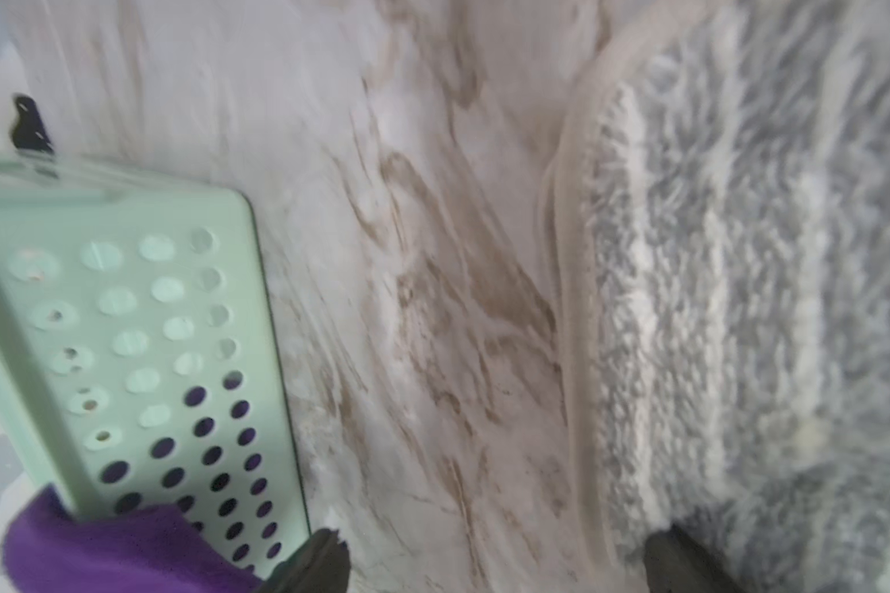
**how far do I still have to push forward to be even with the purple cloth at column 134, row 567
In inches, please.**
Roughly 0.6 in

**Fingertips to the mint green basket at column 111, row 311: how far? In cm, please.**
Roughly 13.9 cm

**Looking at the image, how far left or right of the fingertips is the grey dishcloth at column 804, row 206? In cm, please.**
Right by 5.2 cm

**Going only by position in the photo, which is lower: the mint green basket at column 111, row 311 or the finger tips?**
The finger tips

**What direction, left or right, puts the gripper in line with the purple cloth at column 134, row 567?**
Left

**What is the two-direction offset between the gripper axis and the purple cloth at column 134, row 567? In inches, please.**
Left by 4.6 in, down by 1.3 in

